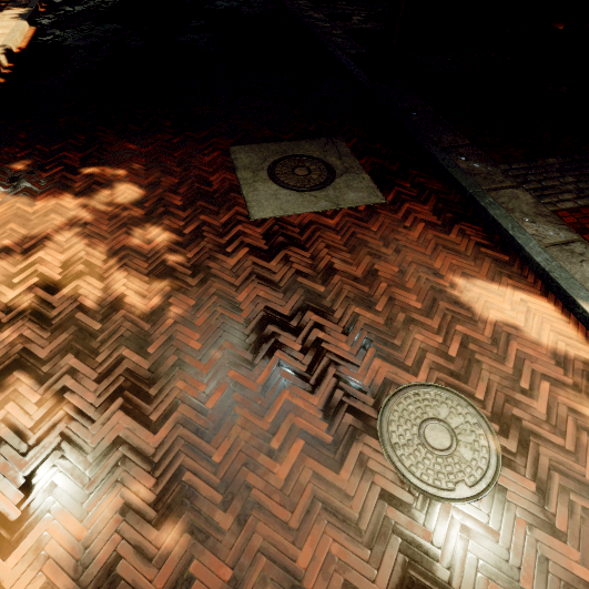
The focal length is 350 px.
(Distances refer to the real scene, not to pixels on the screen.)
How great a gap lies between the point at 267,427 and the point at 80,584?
5.52ft

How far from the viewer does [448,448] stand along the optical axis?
3093mm

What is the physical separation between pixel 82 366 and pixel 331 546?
2718mm

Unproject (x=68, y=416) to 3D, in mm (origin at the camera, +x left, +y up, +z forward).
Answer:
(2022, -1088, 3008)

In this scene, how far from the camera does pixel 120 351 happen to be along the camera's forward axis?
3.47 meters

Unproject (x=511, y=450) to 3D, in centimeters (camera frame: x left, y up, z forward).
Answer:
(-187, -136, 314)

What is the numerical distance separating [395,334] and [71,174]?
532cm

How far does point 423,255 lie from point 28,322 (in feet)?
15.4

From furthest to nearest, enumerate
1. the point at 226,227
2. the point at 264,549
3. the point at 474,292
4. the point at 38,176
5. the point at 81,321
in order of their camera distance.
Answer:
the point at 38,176
the point at 226,227
the point at 474,292
the point at 81,321
the point at 264,549

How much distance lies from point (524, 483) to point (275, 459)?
2046 millimetres

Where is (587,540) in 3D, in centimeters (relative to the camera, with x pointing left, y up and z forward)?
(-220, -186, 274)

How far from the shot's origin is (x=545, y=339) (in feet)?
13.0

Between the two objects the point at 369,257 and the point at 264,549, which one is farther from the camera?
the point at 369,257

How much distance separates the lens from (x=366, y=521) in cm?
269

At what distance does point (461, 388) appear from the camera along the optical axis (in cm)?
350

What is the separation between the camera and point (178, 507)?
263cm

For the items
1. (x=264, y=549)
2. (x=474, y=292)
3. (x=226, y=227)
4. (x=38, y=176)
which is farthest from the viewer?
(x=38, y=176)

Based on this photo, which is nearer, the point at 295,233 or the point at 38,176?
the point at 295,233

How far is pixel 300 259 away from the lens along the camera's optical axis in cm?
451

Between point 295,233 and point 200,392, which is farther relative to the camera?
point 295,233

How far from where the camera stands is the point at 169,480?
275 cm

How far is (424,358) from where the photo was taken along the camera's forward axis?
369 centimetres

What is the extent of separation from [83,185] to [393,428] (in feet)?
17.6
